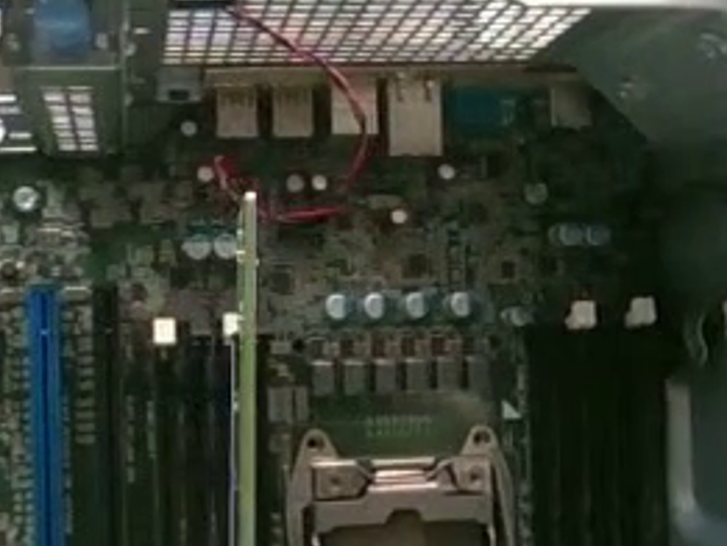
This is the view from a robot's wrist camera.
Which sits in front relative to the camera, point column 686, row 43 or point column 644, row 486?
point column 686, row 43

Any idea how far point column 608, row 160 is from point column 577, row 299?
approximately 4.9 centimeters

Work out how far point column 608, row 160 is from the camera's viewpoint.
approximately 39.1 centimeters

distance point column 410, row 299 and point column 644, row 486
approximately 10.2 centimeters

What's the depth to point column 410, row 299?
approximately 36.5 centimeters

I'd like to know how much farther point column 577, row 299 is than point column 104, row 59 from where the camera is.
approximately 13.2 centimeters

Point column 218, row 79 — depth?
approximately 34.1 centimeters

